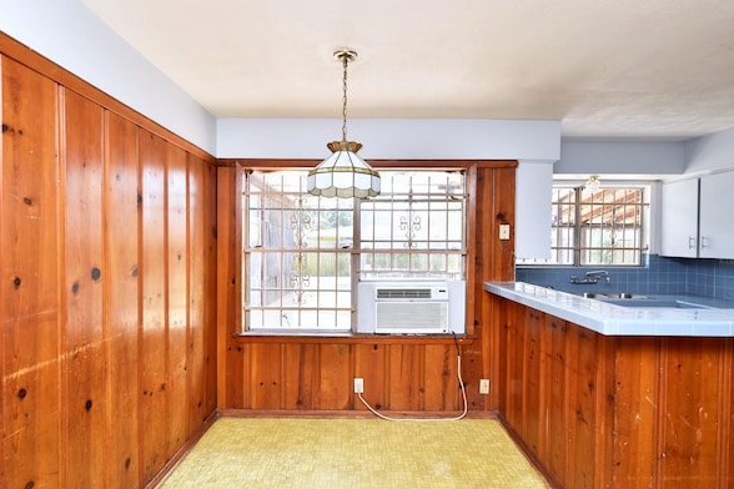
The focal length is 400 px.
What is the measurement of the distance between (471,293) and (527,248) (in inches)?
23.3

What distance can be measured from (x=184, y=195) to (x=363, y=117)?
146cm

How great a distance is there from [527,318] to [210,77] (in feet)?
8.32

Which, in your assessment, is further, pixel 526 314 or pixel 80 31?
pixel 526 314

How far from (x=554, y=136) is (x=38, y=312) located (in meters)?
3.43

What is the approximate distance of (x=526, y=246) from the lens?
3.32m

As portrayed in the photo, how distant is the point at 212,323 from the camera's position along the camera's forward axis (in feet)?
10.4

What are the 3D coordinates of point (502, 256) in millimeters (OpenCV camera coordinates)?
(1105, 99, 3306)

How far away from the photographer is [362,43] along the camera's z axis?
6.54 feet

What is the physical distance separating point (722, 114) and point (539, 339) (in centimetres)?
226

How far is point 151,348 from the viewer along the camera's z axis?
2.23 m

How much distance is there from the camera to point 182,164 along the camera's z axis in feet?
8.71

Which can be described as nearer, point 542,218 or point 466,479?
point 466,479

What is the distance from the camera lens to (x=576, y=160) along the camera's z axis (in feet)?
12.6

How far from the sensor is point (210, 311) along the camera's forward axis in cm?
312

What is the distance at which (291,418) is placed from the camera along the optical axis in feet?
10.4

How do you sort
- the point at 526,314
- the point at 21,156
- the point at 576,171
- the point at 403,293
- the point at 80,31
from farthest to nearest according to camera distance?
1. the point at 576,171
2. the point at 403,293
3. the point at 526,314
4. the point at 80,31
5. the point at 21,156

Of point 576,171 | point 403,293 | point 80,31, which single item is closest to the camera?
point 80,31

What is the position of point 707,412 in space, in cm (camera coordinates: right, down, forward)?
(149, 74, 178)

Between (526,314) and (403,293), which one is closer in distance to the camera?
(526,314)

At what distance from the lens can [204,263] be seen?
2985mm

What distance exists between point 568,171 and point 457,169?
1.29 m

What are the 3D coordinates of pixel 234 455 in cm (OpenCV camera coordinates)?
(-87, 139, 261)
